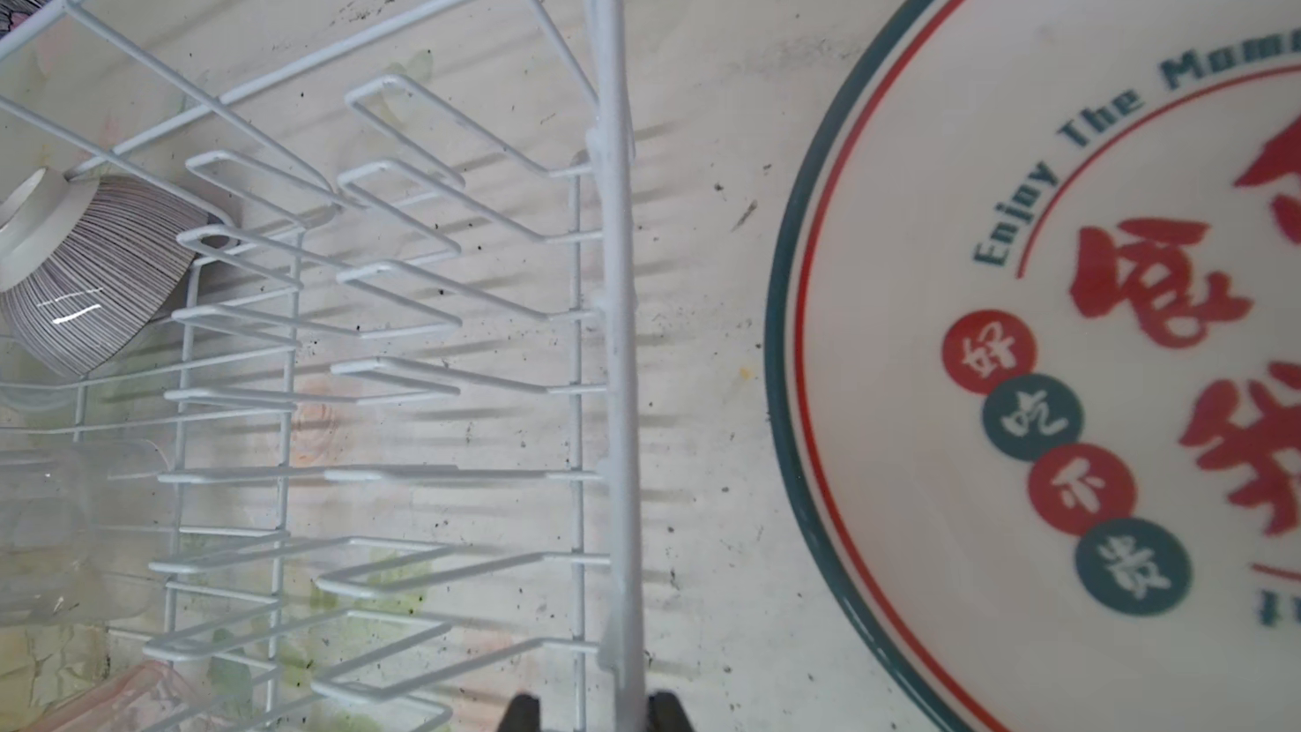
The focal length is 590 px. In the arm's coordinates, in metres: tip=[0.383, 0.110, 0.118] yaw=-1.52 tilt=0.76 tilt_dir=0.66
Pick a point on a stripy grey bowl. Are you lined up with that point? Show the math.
Stripy grey bowl: at (80, 243)
Spot straight below the gripper: (745, 599)
Error right in the image: about -0.292 m
Error up in the image: about 0.140 m
Image right, in the arm's axes = (cos(yaw), sin(yaw)) = (cos(-1.52), sin(-1.52)) = (0.051, -0.999)
Image up, in the arm's axes = (-sin(yaw), cos(yaw)) = (0.999, 0.051)
Move = error right * image right + error up * image up = -0.292 * (0.051, -0.999) + 0.140 * (0.999, 0.051) = (0.125, 0.299) m
Goal = tip + move = (0.383, 0.110) + (0.125, 0.299) = (0.508, 0.409) m
Length of the move = sqrt(0.125^2 + 0.299^2) = 0.324 m
Lined up (within 0.02 m)? 0.324 >= 0.02, so no
